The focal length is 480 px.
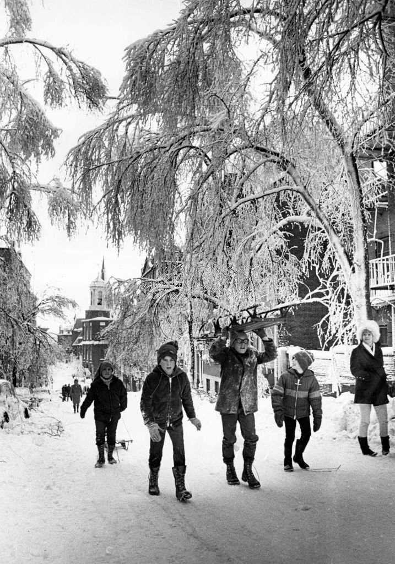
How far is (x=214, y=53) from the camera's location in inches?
170

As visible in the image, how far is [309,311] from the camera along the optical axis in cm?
1939

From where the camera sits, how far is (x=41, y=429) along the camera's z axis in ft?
28.1

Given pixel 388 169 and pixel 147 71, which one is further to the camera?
pixel 388 169

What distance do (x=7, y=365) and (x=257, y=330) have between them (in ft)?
24.0

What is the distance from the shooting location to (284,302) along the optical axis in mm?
9883

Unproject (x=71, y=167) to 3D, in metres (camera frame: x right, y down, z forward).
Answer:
(-1.69, -1.55, 6.44)

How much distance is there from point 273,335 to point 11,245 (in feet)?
22.8

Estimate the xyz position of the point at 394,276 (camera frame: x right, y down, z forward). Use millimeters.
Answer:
(5660, -150, 13703)

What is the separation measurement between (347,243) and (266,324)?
5.25 metres

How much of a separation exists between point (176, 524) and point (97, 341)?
1132 centimetres

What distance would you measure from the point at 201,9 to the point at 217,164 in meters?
1.61

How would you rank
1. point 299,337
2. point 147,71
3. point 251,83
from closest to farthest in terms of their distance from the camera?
point 147,71, point 251,83, point 299,337

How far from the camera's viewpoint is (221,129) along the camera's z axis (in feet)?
19.3

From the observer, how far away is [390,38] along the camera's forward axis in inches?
140

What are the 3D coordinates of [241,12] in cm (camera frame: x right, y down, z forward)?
(38, -234, 414)

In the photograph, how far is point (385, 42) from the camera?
11.7ft

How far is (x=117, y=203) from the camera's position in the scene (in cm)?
604

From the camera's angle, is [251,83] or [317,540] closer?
[317,540]

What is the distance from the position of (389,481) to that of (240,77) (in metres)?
4.53

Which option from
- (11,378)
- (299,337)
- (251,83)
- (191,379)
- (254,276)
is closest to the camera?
(251,83)

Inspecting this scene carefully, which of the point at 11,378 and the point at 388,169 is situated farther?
the point at 388,169

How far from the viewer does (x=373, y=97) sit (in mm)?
4938
